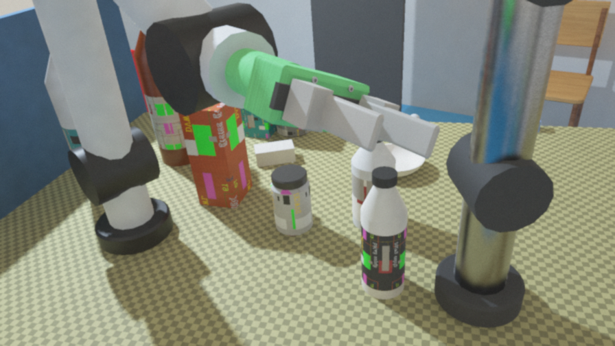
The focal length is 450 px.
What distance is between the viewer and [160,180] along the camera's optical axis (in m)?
0.91

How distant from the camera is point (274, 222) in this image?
0.76 m

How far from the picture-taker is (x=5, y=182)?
83.3 cm

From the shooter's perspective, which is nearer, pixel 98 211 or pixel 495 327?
pixel 495 327

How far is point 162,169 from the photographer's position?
94.9 centimetres

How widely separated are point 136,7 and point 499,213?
41.7cm

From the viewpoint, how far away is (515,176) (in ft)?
1.46

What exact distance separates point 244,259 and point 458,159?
1.155 feet

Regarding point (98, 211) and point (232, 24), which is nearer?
point (232, 24)

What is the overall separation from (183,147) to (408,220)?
0.48m

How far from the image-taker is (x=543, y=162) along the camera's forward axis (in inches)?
33.93

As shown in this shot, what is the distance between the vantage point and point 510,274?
0.57 m

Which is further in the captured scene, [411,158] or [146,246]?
[411,158]

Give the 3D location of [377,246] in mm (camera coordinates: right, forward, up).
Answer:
(86, 554, -89)

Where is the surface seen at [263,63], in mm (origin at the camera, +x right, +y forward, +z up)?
(-31, 313, 76)

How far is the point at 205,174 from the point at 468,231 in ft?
1.48

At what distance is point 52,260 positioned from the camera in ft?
2.35
